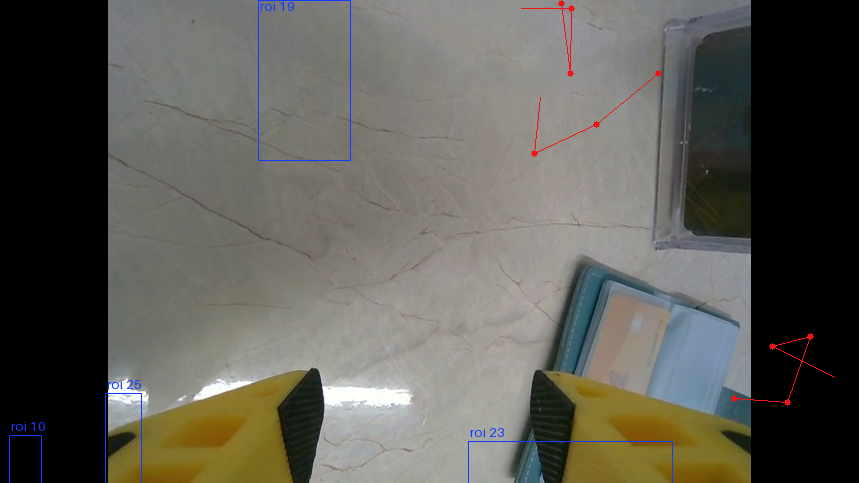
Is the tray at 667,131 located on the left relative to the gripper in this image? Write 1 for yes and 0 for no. 0
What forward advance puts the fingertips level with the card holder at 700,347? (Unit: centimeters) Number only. 10.3
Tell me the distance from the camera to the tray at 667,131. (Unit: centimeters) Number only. 19.1
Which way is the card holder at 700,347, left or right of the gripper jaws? right
